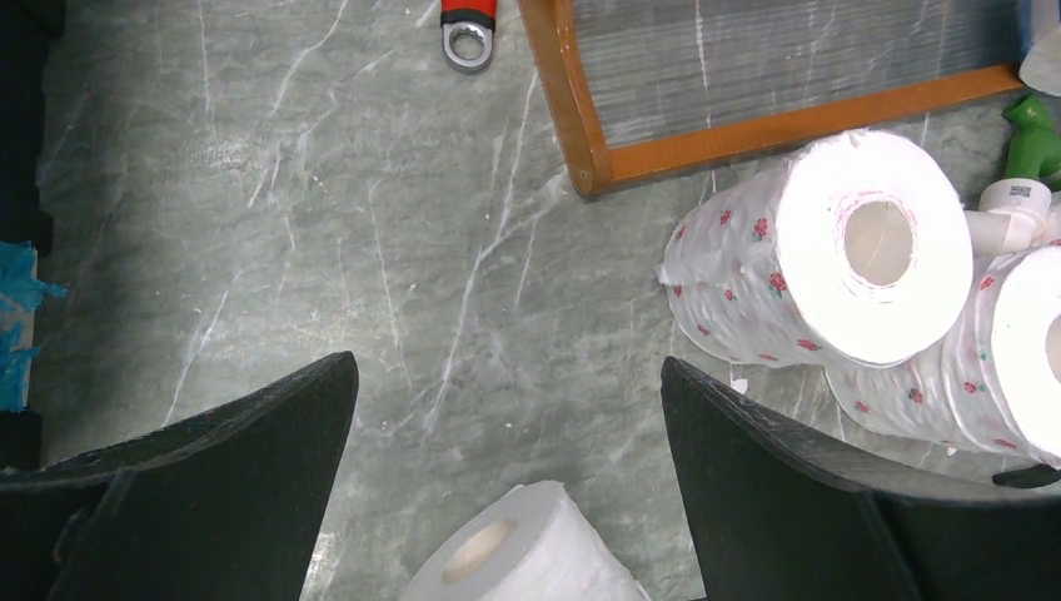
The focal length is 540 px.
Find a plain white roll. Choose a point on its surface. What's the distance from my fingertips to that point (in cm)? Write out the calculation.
Where the fingertips would meet: pixel (506, 367), depth ≈ 14.9 cm
Plain white roll: pixel (816, 269), depth ≈ 24.2 cm
Forward = object depth − fingertip depth = 24.2 − 14.9 = 9.3 cm
Right of the fingertips ≈ 13.6 cm
Down from the fingertips ≈ -3.3 cm
Distance = √(forward² + right² + down²) = √(9.3² + 13.6² + (-3.3)²) = 16.8 cm
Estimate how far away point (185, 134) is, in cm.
29.9
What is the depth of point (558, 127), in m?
0.340
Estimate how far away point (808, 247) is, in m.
0.243
